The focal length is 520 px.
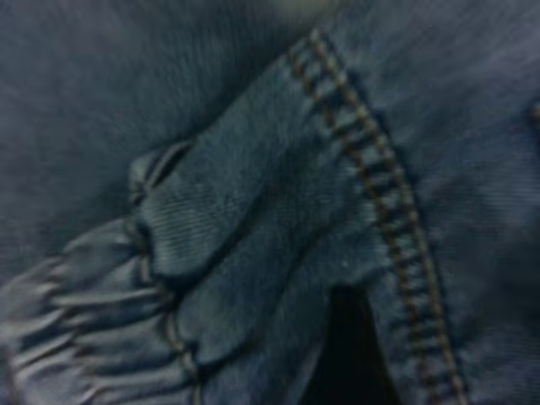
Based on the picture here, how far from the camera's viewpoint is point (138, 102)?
0.545ft

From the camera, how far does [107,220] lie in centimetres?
17.4

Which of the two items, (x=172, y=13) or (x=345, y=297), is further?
(x=172, y=13)

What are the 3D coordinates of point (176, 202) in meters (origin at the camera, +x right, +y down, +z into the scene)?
(-0.033, -0.002, 0.171)

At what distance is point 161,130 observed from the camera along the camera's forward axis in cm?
16.9

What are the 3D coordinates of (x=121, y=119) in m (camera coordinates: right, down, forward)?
(-0.049, -0.029, 0.167)

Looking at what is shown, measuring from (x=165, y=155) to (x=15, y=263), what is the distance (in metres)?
0.06

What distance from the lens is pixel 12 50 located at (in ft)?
0.52

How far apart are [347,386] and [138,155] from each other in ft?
0.37

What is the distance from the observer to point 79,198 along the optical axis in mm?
172

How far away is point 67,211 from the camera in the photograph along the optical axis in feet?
0.57

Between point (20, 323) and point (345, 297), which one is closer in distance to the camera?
point (345, 297)

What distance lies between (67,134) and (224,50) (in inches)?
2.24

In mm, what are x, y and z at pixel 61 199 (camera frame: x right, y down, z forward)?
(-71, -3, 172)

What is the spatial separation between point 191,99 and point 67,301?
0.259ft

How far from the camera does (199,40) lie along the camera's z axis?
0.16 m

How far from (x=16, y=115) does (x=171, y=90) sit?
0.159 ft

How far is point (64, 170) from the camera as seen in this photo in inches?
6.67

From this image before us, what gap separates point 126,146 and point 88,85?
0.071ft

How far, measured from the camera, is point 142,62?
0.534 feet

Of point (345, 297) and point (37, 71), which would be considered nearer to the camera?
point (345, 297)
